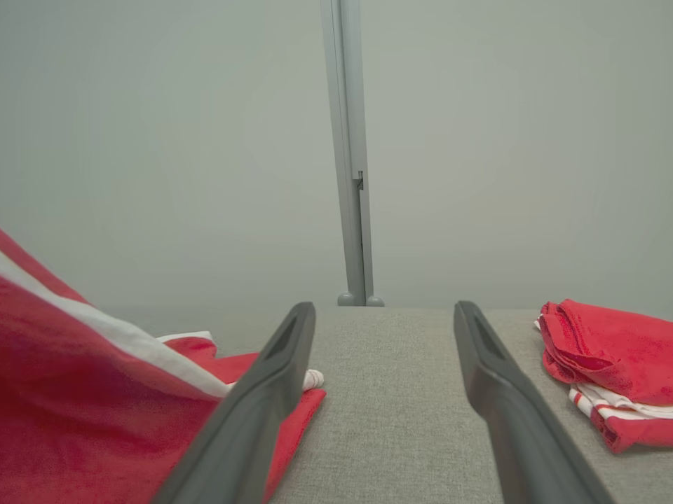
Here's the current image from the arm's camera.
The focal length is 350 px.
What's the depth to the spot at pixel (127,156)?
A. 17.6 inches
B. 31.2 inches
B
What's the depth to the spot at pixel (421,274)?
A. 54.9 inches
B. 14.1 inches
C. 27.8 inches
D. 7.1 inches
C
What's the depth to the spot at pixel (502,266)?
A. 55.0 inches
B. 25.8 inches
B
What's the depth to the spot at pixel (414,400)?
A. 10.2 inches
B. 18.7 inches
A
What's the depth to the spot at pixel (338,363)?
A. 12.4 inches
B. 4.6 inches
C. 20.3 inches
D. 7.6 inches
A
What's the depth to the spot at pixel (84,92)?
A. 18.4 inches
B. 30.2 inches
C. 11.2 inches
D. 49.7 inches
B
